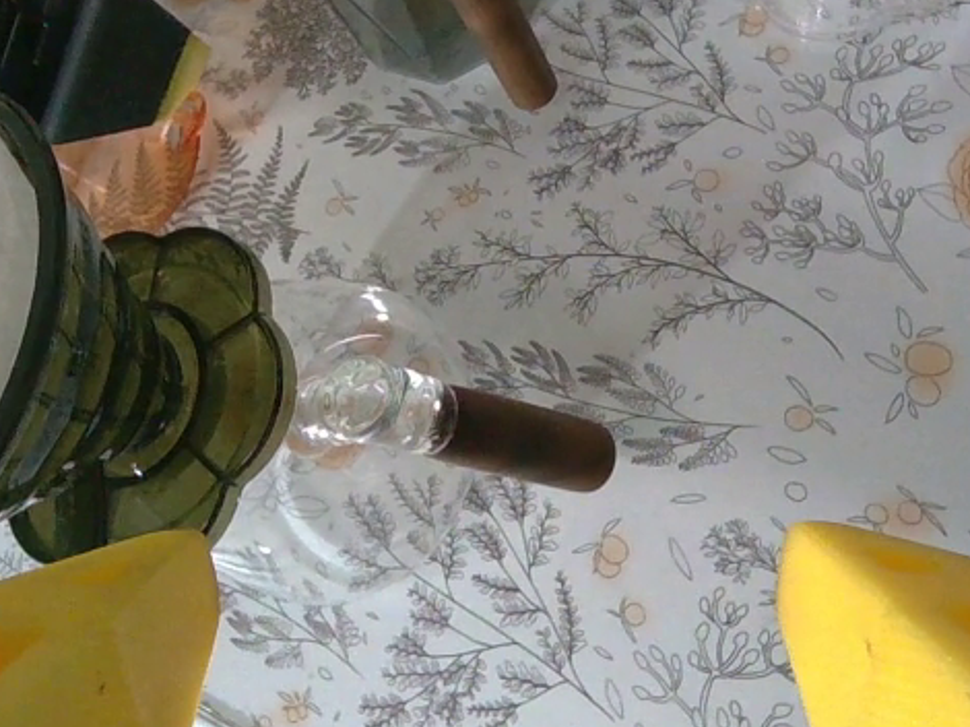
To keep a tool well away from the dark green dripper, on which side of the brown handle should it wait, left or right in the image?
Right
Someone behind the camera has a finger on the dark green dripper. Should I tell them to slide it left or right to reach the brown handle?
Right
